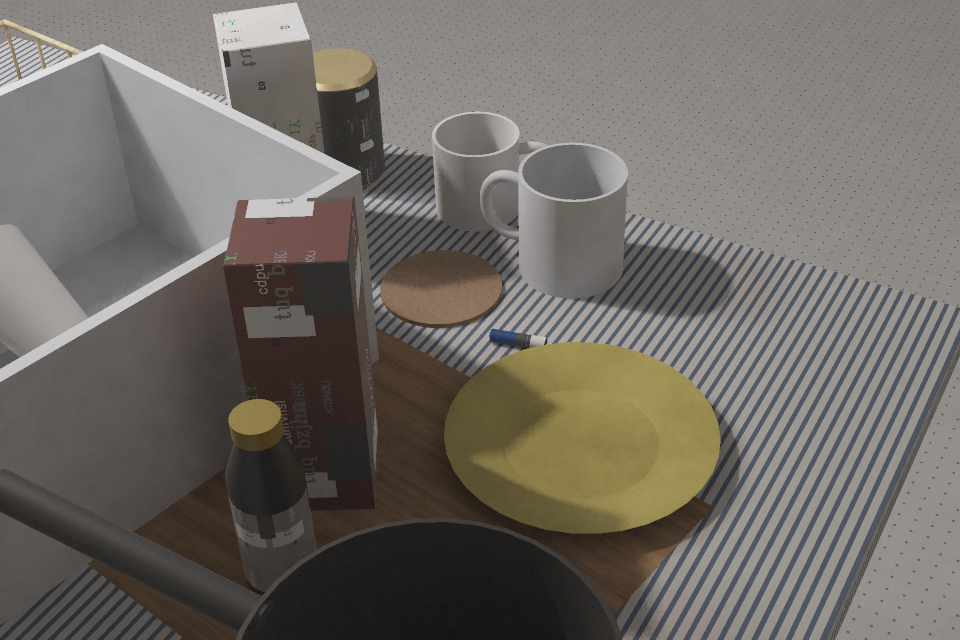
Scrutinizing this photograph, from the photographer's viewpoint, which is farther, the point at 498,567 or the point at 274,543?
the point at 274,543

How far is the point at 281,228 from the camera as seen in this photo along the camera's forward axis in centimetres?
79.4

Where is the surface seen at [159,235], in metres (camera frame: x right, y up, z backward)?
(-0.278, 0.073, -1.148)

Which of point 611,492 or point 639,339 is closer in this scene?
point 611,492

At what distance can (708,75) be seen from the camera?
10.492 feet

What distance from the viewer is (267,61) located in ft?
3.331

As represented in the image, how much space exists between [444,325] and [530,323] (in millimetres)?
68

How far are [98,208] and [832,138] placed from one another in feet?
7.112

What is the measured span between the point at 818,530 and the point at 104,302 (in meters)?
0.587

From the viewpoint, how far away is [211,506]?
90.4 cm

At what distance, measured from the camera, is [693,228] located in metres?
2.704

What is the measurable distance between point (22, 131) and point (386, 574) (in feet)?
1.668

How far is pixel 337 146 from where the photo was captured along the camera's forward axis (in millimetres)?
1167

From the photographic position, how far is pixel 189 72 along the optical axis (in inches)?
128.98

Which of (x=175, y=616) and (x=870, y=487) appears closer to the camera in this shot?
(x=175, y=616)

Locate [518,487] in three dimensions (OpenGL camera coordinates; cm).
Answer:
(2.6, -11.3, -89.8)

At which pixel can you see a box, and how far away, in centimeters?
(308,337), 80.1 centimeters

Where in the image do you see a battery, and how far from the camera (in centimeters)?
[516, 338], 102.1 centimeters

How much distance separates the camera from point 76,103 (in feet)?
3.492
